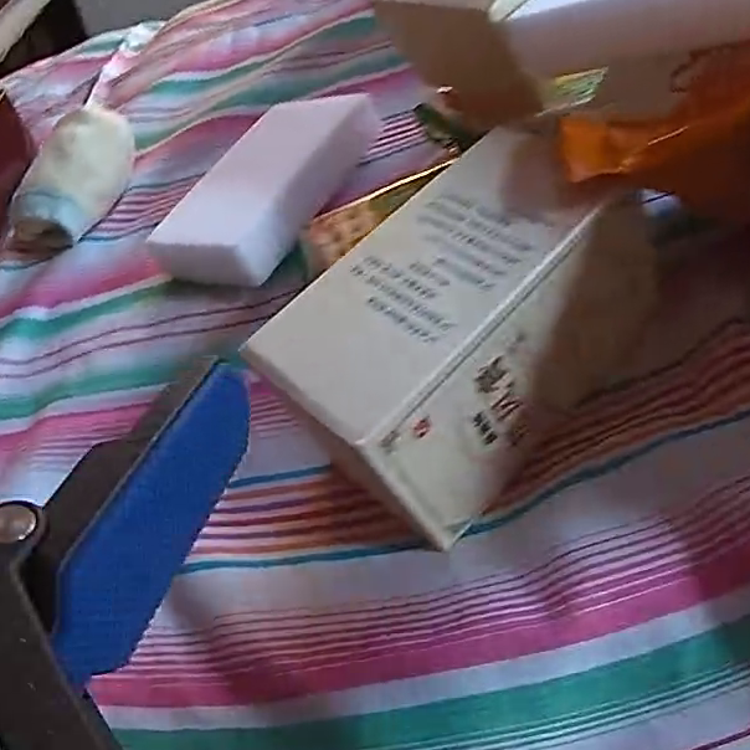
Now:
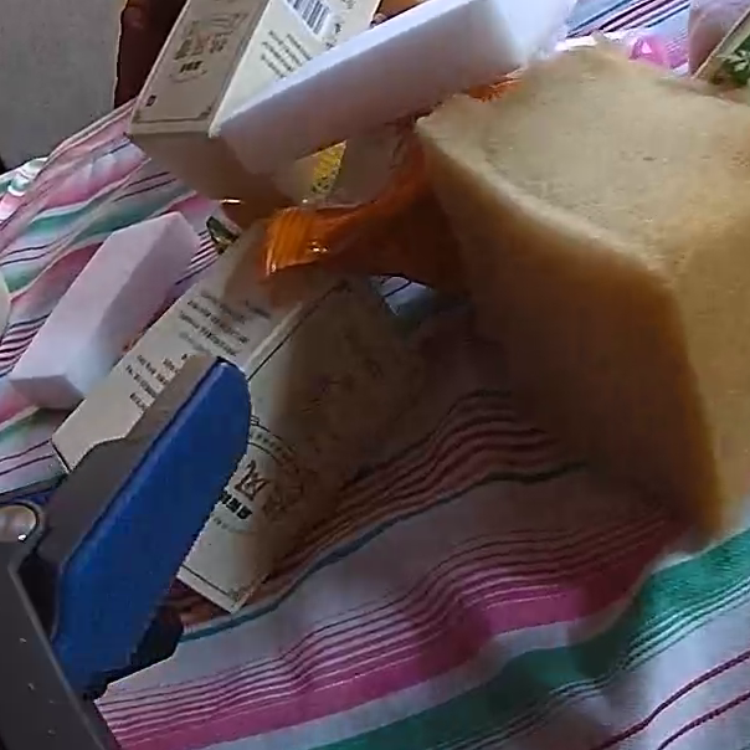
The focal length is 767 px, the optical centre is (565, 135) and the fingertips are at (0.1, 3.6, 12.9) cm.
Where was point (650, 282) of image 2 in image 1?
out of view
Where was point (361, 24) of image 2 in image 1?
out of view
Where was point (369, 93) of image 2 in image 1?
[710, 0]
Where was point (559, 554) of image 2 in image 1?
out of view
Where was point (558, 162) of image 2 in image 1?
out of view
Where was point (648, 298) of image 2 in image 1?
out of view
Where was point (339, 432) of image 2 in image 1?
[582, 354]
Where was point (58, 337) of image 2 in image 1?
[218, 204]
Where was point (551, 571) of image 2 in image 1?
out of view
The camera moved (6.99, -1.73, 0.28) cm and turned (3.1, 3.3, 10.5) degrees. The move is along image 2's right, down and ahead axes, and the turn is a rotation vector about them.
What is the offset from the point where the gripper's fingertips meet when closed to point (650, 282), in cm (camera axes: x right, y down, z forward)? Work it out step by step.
Same point in image 1: out of view, so can't triangulate
Depth by eye ≈ 11.6 cm
Right of the camera = (x - centre x) * depth / focal length = (650 - 565) * 11.6 / 767 = 1.3 cm
Down from the camera = (y - centre y) * depth / focal length = (282 - 135) * 11.6 / 767 = 2.2 cm
From the fingertips = (right, down, depth) - fingertips = (1.3, 2.2, 11.6) - (0.1, 3.6, 12.9) = (1.2, -1.4, -1.3) cm
Is that point where the fingertips would close? maybe
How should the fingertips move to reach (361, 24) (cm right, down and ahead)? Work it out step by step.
Same point in image 1: out of view, so can't triangulate
Depth by eye ≈ 28.2 cm
Right of the camera ≈ -7.7 cm
Down from the camera ≈ -4.2 cm
From the fingertips = (right, down, depth) - fingertips = (-7.7, -4.2, 28.2) - (0.1, 3.6, 12.9) = (-7.8, -7.8, 15.3) cm
Is that point where the fingertips would close? no
